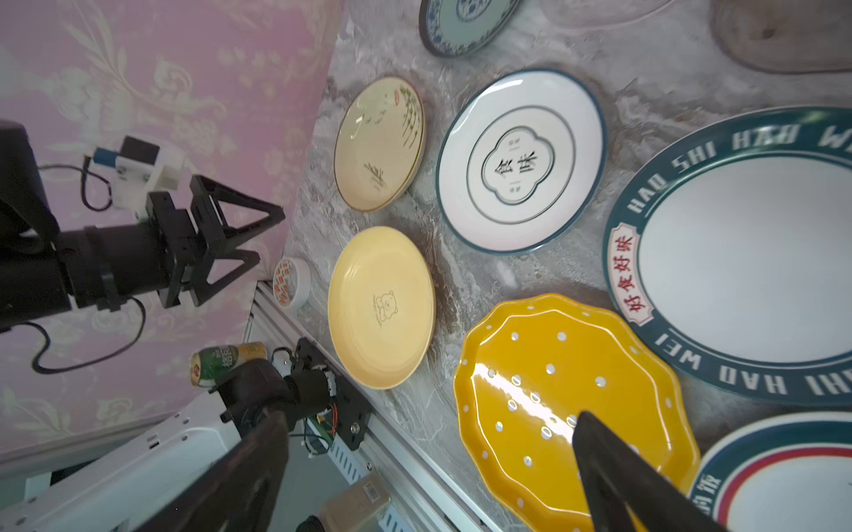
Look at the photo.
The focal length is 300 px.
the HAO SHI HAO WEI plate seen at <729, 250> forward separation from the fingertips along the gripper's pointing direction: 5.4 inches.
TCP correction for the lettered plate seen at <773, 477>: 9.1 inches to the right / 4.8 inches down.
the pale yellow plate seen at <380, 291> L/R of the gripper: Left.
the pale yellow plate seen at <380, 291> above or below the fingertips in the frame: Above.
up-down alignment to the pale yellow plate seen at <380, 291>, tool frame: 5.6 inches down.
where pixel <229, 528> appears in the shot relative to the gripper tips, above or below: Below.
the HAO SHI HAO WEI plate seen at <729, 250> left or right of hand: Right.
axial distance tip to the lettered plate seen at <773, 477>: 2.3 inches.
